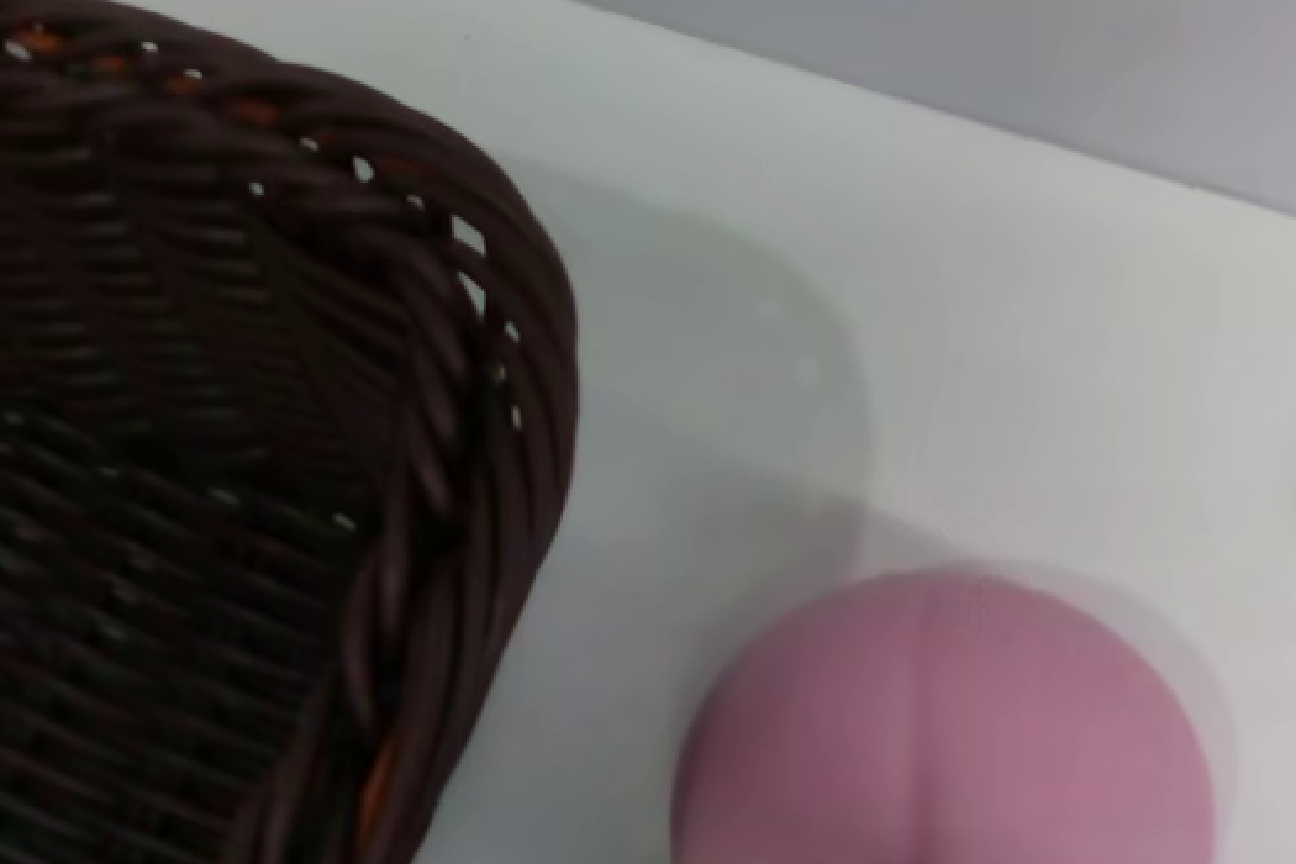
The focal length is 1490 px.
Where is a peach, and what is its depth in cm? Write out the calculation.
Position in the image: (946, 741)
Edges: (694, 724), (1193, 724)
Span in the image = 1193 - 694 = 499 px
Physical span ~ 7.1 cm
Distance = focal length * physical span / span in the image = 1490 * 7.1 / 499 = 21.2 cm
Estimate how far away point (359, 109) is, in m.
0.17
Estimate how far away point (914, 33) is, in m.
0.26
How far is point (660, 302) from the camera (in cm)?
26.3
